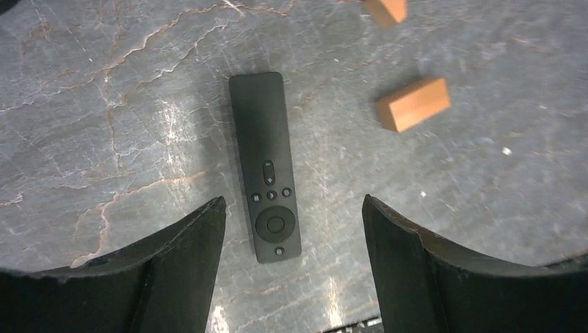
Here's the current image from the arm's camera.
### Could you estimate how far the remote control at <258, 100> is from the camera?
I'd say 21.3 centimetres.

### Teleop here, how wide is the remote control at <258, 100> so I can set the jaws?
Around 3.8 centimetres across.

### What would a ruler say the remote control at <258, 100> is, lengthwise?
It comes to about 14.9 centimetres.

